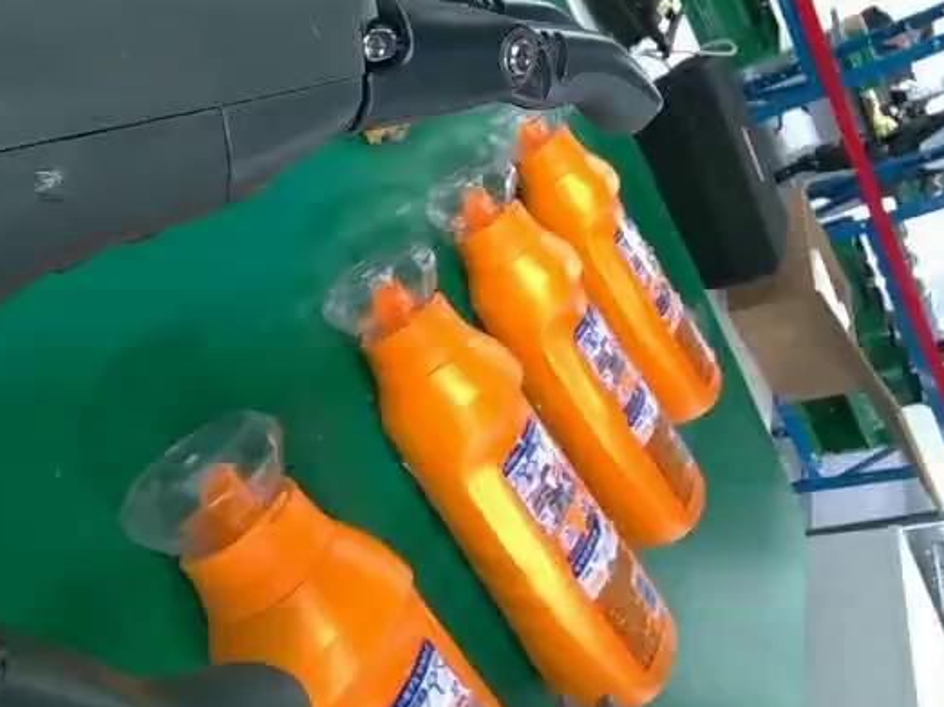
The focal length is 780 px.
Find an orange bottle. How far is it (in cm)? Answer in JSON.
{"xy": [568, 179], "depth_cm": 54.2}
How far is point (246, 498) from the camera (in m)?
0.26
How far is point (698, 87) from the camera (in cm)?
79.8
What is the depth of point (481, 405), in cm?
37.1
